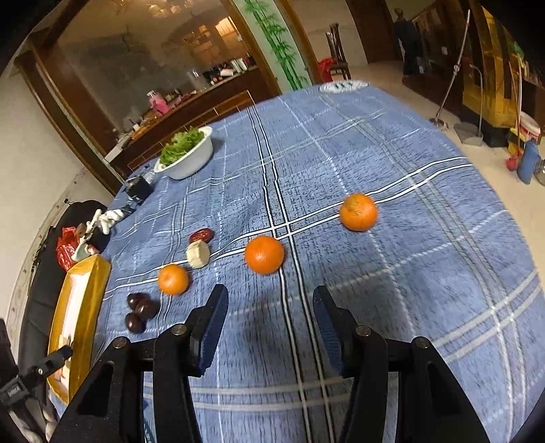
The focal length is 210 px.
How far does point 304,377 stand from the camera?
4.86 inches

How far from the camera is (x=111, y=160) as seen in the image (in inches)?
42.18

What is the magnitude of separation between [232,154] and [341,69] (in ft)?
7.812

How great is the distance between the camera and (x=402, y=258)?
5.59 inches

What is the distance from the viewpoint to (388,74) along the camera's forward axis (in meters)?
2.192

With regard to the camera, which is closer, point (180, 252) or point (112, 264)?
point (180, 252)

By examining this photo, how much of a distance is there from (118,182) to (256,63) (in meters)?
1.448

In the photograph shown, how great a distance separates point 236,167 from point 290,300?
0.814 ft

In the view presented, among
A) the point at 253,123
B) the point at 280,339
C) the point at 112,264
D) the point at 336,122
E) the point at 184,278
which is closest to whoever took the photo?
the point at 280,339

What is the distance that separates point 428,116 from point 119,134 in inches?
105.66

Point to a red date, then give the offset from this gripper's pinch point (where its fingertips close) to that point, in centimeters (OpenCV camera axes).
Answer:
(202, 235), offset (-8.2, -3.6, 11.5)

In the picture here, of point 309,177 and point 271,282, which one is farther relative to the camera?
point 309,177

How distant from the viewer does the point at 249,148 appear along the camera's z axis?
1.189 ft

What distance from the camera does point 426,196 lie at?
15.9 cm

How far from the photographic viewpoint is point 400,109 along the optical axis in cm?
25.2

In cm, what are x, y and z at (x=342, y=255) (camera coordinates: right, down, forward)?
(6.2, 1.7, 17.0)

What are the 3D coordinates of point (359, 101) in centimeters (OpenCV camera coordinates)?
(17.2, -25.5, 31.3)

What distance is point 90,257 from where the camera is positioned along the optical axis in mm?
318
